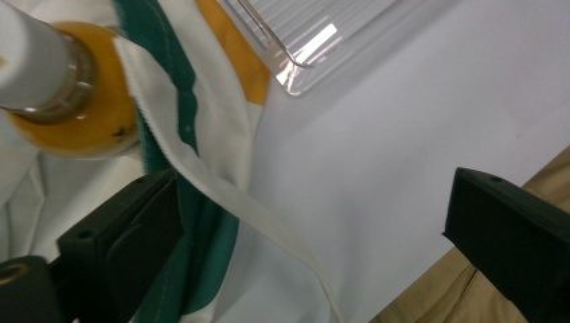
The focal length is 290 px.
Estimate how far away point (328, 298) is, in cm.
24.3
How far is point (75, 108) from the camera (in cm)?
10.6
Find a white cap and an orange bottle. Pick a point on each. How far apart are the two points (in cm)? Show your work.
White cap: at (34, 58), depth: about 8.5 cm
Orange bottle: at (66, 100), depth: about 10.1 cm
Gap in the image plane: about 0.9 cm
Depth gap = 10.1 - 8.5 = 1.6 cm
Straight-line distance = sqrt(gap in the image plane^2 + depth gap^2) = sqrt(0.9^2 + 1.6^2) = 1.8 cm
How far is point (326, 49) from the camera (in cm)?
25.8
